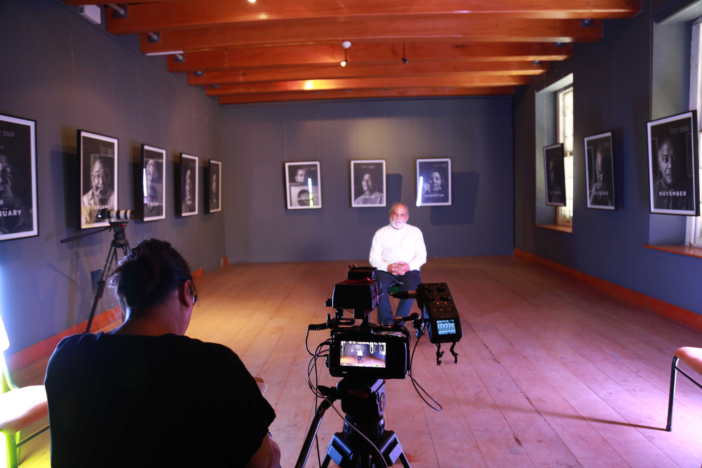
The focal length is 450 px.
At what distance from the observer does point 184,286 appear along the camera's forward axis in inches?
48.4

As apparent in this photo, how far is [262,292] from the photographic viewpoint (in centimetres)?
658

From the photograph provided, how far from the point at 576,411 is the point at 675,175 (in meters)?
2.95

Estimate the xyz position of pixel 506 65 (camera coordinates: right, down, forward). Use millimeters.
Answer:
(2490, -2707, 7227)

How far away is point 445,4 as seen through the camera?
182 inches

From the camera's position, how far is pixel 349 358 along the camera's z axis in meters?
1.50

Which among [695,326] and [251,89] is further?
[251,89]

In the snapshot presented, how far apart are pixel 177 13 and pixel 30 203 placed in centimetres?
250

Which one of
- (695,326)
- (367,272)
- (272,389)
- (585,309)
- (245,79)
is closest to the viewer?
(367,272)

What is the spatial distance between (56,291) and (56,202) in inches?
33.5

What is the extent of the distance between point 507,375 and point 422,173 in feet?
20.9

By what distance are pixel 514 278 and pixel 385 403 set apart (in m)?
5.08

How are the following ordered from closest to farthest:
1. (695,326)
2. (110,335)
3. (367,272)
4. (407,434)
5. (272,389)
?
(110,335)
(367,272)
(407,434)
(272,389)
(695,326)

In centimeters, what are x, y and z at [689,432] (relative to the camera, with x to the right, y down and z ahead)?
(189, 111, 252)

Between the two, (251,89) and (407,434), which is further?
(251,89)

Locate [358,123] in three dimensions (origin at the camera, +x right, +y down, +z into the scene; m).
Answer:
(0.16, -2.30, 9.38)

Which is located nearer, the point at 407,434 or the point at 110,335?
the point at 110,335

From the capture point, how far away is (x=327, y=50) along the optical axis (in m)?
6.42

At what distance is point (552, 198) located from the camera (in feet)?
24.6

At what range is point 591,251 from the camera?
6.41 metres

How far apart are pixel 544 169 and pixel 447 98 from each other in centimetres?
256

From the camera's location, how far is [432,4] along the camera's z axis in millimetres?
4648

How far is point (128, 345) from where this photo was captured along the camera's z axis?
1.05 metres
